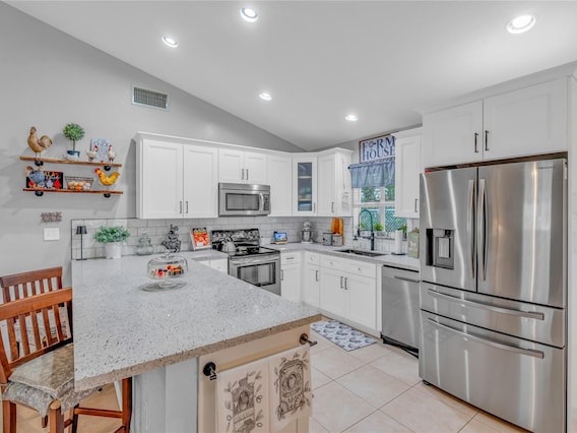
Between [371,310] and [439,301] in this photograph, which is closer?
[439,301]

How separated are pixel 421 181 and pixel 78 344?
257cm

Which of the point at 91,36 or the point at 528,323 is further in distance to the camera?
the point at 91,36

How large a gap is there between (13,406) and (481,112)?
3465mm

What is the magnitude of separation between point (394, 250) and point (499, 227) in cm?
177

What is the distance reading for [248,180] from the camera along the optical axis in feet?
13.9

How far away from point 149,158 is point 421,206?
9.66 ft

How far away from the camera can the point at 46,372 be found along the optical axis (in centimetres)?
147

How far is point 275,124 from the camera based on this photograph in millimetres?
4470

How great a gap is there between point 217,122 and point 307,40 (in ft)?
6.77

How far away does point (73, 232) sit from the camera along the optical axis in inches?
131

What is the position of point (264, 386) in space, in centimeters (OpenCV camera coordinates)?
(-10, 73, 130)

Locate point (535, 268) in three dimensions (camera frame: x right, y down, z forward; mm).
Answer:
(1622, 342, 1998)

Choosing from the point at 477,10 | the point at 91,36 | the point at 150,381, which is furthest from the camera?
the point at 91,36

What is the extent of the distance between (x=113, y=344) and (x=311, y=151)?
4.51 m

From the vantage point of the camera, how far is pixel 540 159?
207cm

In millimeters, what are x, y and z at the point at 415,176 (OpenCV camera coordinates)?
(1411, -446, 3361)

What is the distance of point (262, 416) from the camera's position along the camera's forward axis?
1278 millimetres

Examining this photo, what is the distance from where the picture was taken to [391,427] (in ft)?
6.94

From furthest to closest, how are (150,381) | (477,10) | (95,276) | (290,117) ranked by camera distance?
(290,117)
(95,276)
(477,10)
(150,381)

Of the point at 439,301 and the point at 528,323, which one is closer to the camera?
the point at 528,323

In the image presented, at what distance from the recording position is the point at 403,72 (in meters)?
2.76

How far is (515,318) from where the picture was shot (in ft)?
6.81
